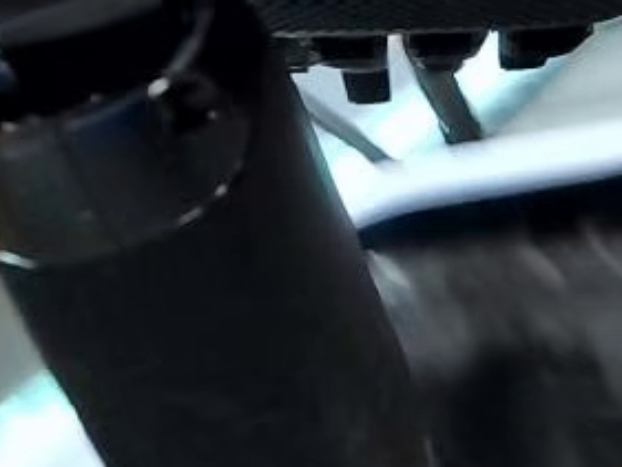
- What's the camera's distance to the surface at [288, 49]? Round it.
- 11 cm.
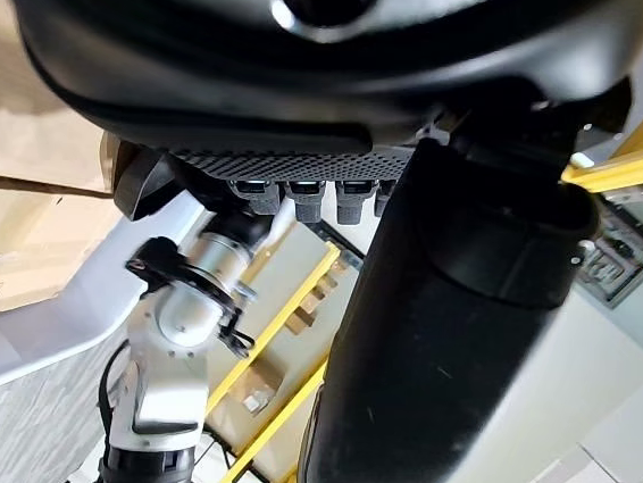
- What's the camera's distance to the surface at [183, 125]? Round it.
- 6 cm.
